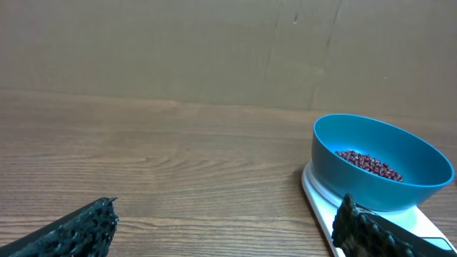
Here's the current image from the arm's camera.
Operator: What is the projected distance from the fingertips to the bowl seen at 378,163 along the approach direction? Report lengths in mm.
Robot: Close to 219 mm.
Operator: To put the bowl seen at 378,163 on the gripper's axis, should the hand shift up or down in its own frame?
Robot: Move the gripper down.
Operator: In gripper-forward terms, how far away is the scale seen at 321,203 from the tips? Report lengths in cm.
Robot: Approx. 16.5 cm.
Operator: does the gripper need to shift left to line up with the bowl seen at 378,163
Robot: No
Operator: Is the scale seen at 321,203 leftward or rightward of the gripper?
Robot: My answer: right.
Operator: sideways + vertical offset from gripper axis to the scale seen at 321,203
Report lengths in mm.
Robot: Go 124 mm right and 155 mm down.
